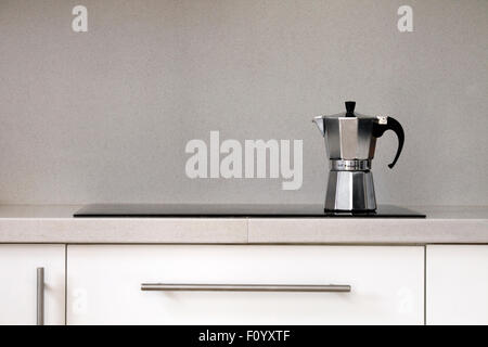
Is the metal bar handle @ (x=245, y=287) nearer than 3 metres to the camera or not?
yes
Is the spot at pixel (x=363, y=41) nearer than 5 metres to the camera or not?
yes
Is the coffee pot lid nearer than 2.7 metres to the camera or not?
yes
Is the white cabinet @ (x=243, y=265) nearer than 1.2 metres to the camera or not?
no
